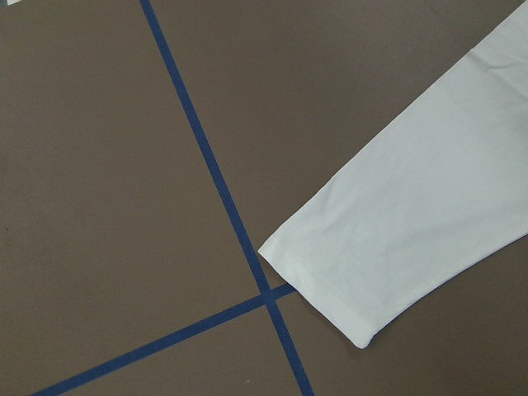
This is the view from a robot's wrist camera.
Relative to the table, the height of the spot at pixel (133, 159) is 0 centimetres.
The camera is 36 centimetres above the table.
